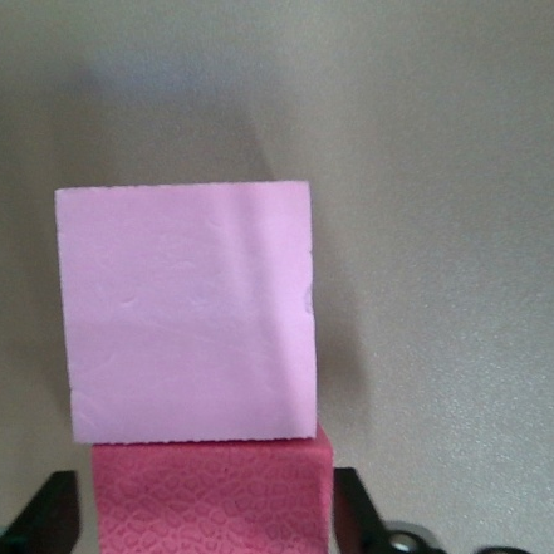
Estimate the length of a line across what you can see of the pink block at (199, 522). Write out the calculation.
Actual size ≈ 5.9 cm
Opposite edges: (100, 529), (329, 514)
Apparent size = √((329 - 100)² + (529 - 514)²) = 229 px
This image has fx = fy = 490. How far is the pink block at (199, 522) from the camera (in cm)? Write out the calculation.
Depth = focal length · actual size / apparent size = 490 · 5.9 / 229 = 12.6 cm
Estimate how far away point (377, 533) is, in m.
0.11
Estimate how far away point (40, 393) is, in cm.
18.8
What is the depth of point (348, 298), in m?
0.17
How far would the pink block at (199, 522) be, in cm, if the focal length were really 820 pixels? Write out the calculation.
Depth = focal length · actual size / apparent size = 820 · 5.9 / 229 = 21.1 cm
